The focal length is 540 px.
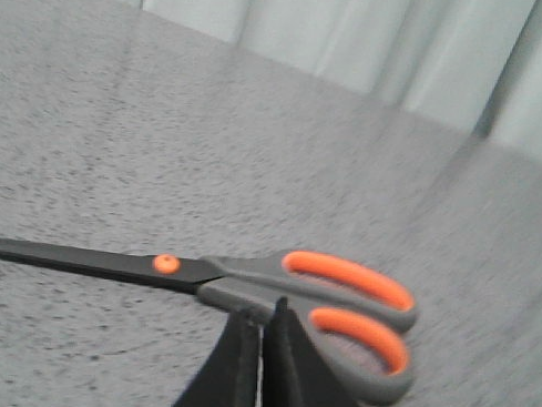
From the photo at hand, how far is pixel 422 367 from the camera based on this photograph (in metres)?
0.25

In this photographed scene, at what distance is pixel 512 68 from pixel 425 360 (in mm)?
483

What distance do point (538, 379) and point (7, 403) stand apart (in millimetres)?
238

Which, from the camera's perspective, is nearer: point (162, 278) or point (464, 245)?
point (162, 278)

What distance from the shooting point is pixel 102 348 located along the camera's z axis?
185mm

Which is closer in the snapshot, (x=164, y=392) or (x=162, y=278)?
(x=164, y=392)

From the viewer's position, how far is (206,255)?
253 millimetres

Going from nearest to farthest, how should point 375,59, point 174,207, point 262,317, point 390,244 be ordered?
1. point 262,317
2. point 174,207
3. point 390,244
4. point 375,59

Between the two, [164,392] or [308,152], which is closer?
[164,392]

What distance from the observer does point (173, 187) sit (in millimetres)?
290

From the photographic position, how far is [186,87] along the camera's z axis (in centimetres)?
42.1

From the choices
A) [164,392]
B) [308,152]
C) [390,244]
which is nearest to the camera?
[164,392]

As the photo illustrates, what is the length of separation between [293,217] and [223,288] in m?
0.10

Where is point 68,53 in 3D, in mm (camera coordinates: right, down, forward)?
(-145, -107, 388)

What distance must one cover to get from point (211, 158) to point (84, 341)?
0.560ft

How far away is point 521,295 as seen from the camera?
0.34 meters

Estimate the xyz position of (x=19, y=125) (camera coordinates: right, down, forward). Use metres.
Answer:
(-0.130, -0.040, 0.282)

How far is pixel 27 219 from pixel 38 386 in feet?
0.27

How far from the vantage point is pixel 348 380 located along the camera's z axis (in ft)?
0.69

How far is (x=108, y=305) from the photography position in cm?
20.2

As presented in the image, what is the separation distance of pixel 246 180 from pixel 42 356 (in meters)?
0.18

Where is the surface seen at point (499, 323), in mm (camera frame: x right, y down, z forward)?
(125, 65, 304)

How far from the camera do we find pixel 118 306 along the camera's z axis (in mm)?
204
